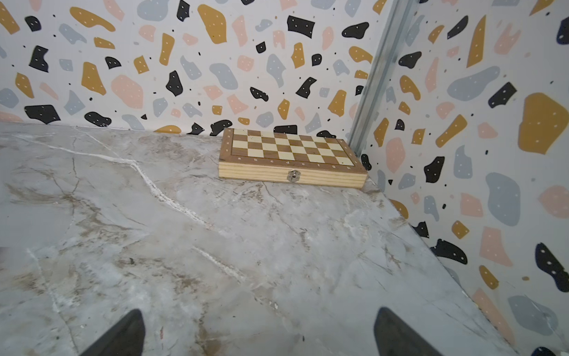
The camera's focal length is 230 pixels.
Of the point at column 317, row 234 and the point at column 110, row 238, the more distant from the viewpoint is the point at column 317, row 234.
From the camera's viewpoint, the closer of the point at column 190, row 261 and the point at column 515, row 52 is the point at column 190, row 261.
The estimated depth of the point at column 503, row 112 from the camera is 31.9cm.
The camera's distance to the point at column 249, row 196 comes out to 33.7cm.
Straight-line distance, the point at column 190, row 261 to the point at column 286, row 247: 10.8cm.
